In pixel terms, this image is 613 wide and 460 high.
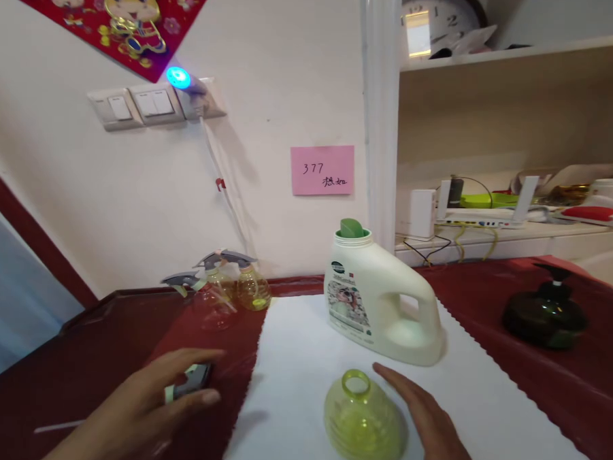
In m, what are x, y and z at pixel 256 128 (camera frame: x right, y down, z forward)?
(-0.105, -0.281, 0.433)

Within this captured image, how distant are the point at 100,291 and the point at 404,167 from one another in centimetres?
115.9

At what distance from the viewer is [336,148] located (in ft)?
1.502

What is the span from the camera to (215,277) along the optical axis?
1.726 feet

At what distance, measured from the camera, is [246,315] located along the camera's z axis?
50.5 cm

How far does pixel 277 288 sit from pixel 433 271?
418 mm

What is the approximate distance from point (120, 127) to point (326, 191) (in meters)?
0.472

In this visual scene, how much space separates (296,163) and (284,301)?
1.388 feet

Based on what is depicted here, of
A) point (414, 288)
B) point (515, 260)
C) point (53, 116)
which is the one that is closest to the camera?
point (414, 288)

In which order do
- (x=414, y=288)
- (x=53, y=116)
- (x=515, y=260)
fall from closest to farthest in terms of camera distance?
(x=414, y=288), (x=53, y=116), (x=515, y=260)

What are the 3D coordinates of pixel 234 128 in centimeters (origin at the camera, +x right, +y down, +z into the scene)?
(-15.2, -28.1, 43.2)

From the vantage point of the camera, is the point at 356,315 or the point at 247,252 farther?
the point at 247,252

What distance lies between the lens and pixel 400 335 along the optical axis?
13.25 inches

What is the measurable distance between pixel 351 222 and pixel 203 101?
0.406 metres

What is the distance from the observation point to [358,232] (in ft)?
1.093

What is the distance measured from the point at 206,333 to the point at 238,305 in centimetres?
9.6

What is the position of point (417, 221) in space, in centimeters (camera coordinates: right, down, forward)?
(29.9, -3.1, 59.4)

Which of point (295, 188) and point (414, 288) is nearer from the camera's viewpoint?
point (414, 288)

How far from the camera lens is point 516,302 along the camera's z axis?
1.291ft

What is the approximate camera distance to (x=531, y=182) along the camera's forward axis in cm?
56.9

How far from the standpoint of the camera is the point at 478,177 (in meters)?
0.848

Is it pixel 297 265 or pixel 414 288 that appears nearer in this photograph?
pixel 414 288

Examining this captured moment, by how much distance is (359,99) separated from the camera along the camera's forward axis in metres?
0.417
